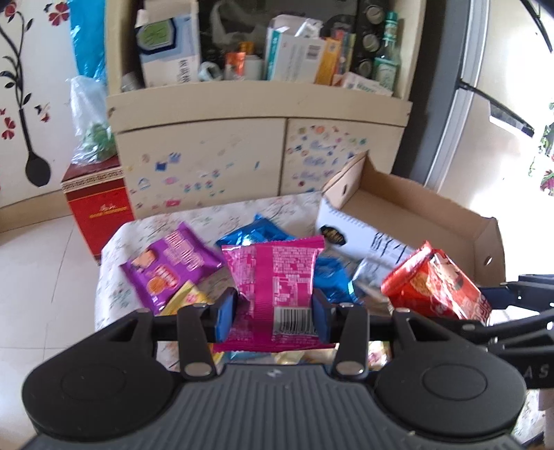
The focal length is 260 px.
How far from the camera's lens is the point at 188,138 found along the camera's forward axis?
352mm

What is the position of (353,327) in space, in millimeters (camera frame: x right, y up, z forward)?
(28, -33, 83)

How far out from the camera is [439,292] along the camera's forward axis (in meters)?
0.143

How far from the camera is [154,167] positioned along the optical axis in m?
0.362

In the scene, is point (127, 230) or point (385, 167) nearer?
point (127, 230)

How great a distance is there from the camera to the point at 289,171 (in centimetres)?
44.7

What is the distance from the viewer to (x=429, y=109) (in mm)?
456

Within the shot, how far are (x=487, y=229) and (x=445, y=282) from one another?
1.087ft

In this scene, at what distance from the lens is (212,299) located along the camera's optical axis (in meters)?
0.287

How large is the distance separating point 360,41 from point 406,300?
0.495 metres

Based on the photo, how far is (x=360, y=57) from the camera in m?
0.412

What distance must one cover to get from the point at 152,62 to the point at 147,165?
0.160 m

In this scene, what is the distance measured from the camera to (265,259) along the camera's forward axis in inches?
5.81

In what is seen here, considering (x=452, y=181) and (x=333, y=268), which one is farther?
(x=452, y=181)

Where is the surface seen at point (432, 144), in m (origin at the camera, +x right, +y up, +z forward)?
(0.359, 0.199, 0.478)

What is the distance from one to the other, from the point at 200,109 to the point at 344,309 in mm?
336

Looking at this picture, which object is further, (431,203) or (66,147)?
(66,147)
